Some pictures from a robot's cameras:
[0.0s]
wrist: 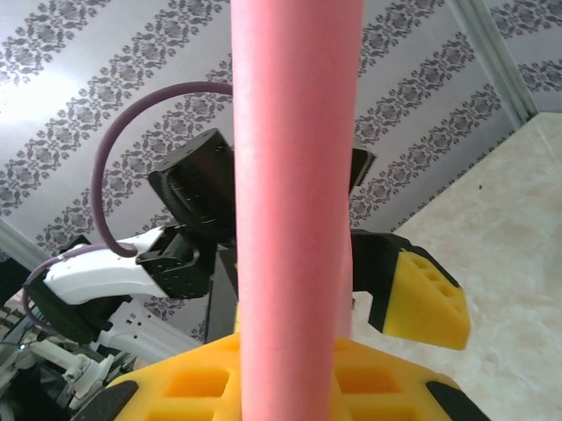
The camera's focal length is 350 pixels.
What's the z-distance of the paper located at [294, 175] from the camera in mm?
45 mm
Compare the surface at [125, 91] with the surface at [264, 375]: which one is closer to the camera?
the surface at [264, 375]
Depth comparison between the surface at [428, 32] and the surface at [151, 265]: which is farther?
the surface at [428, 32]
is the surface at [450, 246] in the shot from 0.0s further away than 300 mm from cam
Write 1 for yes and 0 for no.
1
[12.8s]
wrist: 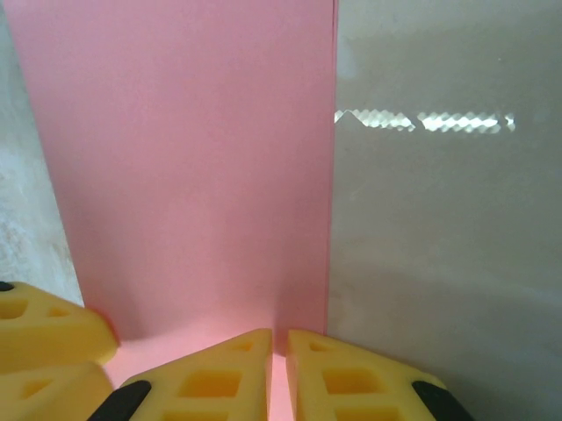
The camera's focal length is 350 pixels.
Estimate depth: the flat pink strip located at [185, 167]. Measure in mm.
95 mm
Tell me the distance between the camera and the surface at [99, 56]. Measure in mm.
99 mm
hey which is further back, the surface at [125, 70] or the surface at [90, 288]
the surface at [90, 288]
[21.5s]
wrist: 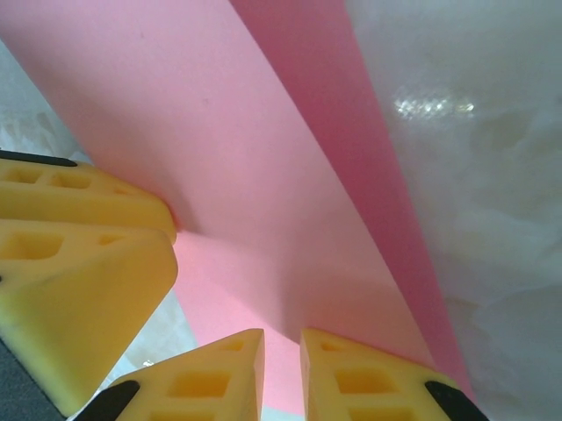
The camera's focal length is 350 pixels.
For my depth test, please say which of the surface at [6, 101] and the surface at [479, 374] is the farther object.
the surface at [6, 101]
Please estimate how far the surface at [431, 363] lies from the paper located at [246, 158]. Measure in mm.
62 mm
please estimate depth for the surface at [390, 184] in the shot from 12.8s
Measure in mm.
63 mm
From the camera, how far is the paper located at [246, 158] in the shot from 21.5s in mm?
81 mm
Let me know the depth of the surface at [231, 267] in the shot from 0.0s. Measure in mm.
170 mm
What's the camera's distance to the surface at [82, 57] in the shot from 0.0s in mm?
635 mm
